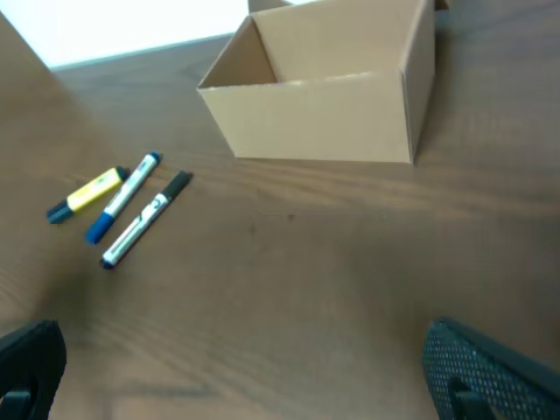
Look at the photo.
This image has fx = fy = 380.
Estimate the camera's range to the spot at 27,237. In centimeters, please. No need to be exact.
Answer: 47 cm
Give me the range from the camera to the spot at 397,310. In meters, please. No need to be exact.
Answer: 0.28 m
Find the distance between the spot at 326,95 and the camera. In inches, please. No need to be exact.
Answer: 12 in
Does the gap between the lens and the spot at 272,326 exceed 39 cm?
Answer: no
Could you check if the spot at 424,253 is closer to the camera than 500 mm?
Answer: yes
